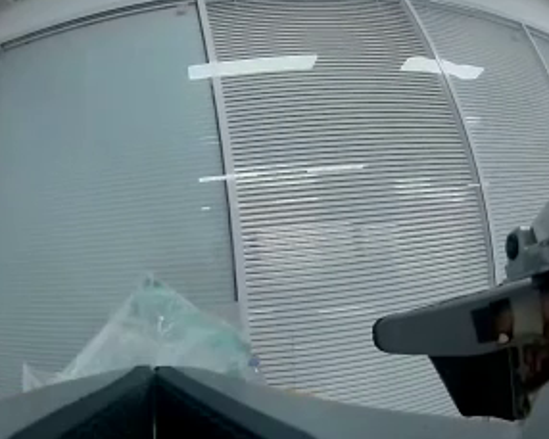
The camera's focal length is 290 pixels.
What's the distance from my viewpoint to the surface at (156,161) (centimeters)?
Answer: 101.9
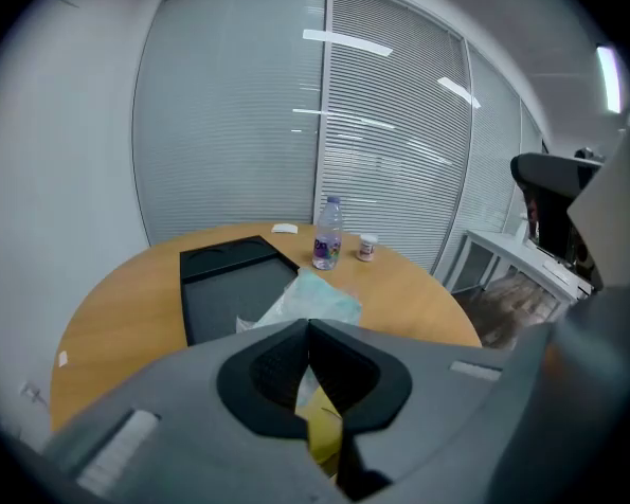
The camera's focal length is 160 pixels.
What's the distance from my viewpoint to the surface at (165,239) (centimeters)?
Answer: 76.8
